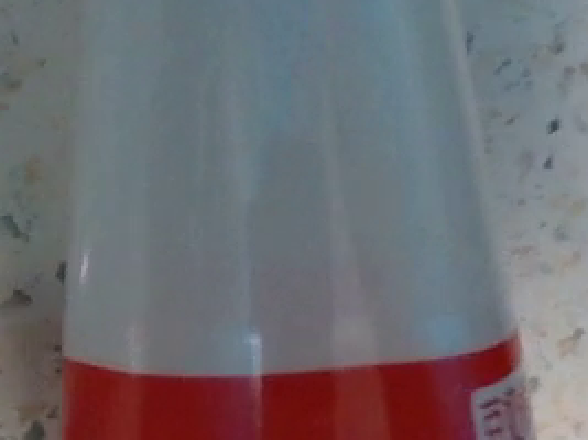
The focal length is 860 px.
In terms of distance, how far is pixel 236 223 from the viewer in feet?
0.249

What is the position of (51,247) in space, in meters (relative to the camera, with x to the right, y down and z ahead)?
(-0.026, 0.003, 0.093)

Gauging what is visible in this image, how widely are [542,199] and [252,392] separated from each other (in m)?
0.071

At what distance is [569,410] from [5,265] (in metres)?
0.096

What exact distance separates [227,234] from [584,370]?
0.289 ft

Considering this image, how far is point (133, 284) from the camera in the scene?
7.7cm

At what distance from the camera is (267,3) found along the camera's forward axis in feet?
0.258

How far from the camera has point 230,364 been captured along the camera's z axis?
0.074 meters

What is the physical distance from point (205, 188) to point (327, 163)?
0.43 inches

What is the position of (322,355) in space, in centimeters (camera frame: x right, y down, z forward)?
(0.2, 1.2, 7.4)

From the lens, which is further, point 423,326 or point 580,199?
point 580,199

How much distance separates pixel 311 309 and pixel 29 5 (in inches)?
1.67

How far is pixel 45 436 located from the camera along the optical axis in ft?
0.317

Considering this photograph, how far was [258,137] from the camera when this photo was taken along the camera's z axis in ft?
0.254

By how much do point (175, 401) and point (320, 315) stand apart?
15 millimetres

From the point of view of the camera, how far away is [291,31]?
79mm

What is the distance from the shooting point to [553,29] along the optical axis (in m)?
0.124

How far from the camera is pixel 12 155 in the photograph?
3.50 inches

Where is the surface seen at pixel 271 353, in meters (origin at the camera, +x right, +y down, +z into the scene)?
(-0.002, 0.012, 0.074)
